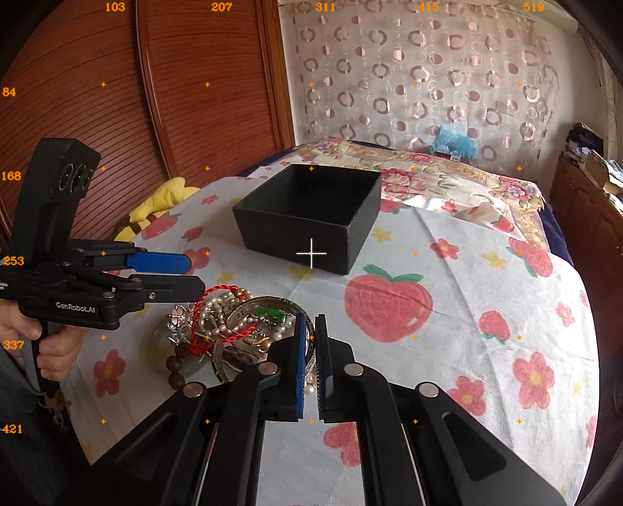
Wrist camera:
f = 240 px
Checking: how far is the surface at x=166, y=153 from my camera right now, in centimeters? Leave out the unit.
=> 73.2
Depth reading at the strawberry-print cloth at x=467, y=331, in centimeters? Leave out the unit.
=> 16.4
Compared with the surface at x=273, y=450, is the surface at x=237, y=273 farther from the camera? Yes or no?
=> yes
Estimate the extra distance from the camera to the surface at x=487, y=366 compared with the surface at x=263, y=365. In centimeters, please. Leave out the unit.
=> 5.7
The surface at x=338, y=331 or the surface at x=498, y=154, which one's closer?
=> surface at x=338, y=331
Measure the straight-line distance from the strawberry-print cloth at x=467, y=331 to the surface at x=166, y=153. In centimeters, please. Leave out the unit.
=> 101.0
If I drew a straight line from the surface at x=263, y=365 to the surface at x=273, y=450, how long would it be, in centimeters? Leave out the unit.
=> 9.4
